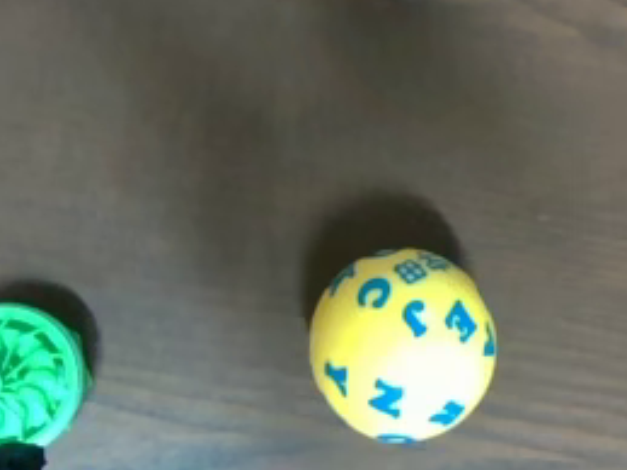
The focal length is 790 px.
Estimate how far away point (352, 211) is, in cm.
31.7
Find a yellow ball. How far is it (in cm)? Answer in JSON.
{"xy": [403, 340], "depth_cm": 25.0}
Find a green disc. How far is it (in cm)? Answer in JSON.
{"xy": [1, 371], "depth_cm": 25.7}
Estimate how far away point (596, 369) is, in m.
0.327
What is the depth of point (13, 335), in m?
0.262
